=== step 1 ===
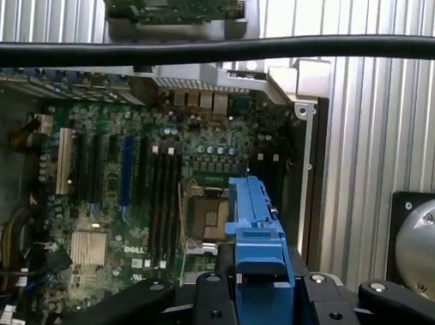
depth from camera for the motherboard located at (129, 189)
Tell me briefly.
The depth of the motherboard located at (129, 189) is 455 mm.
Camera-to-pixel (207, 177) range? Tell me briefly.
The range from the camera to pixel (207, 177) is 456 mm.
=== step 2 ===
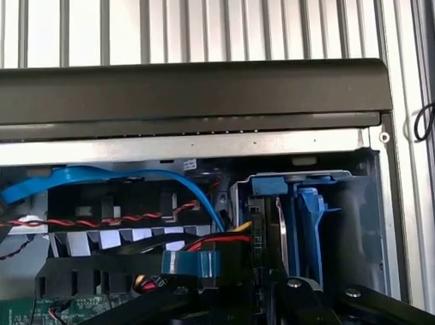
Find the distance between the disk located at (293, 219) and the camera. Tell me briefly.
The depth of the disk located at (293, 219) is 204 mm.
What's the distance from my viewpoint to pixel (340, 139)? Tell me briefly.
Looking through the camera, pixel (340, 139) is about 157 mm away.
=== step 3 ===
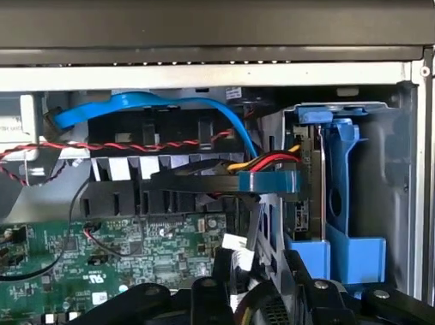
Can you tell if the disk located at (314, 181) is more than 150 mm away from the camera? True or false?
True
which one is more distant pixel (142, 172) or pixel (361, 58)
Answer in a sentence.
From the camera's viewpoint, the farther of pixel (142, 172) and pixel (361, 58) is pixel (142, 172).
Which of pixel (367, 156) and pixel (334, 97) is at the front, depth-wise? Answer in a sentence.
Comparing how far pixel (367, 156) and pixel (334, 97) are from the camera, the nearer is pixel (334, 97).
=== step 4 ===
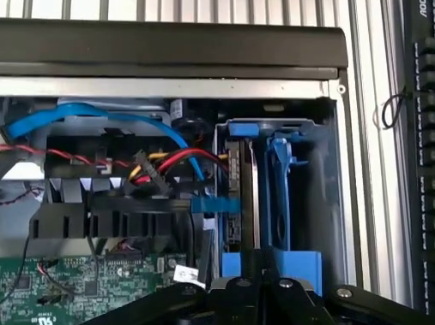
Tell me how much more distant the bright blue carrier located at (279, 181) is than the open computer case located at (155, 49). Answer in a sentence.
Relative to the open computer case located at (155, 49), the bright blue carrier located at (279, 181) is further back by 38 mm.
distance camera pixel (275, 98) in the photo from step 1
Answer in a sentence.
The distance between the lens and pixel (275, 98) in the photo from step 1 is 319 mm.
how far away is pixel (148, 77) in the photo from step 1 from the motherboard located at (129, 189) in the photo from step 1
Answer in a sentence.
Taking depth into account, the motherboard located at (129, 189) in the photo from step 1 and pixel (148, 77) in the photo from step 1 are 158 mm apart.
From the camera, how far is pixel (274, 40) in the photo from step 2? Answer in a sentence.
The image puts pixel (274, 40) in the photo from step 2 at a depth of 349 mm.
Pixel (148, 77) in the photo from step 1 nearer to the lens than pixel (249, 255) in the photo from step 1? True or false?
False
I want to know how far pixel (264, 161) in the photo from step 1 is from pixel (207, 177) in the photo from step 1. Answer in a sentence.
The actual distance between pixel (264, 161) in the photo from step 1 and pixel (207, 177) in the photo from step 1 is close to 80 mm.
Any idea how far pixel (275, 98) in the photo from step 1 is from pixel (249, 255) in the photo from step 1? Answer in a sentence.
Pixel (275, 98) in the photo from step 1 and pixel (249, 255) in the photo from step 1 are 223 mm apart.
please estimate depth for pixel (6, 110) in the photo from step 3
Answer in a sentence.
Pixel (6, 110) in the photo from step 3 is at a depth of 226 mm.
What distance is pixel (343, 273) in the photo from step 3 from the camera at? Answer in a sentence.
Pixel (343, 273) in the photo from step 3 appears at a camera distance of 193 mm.
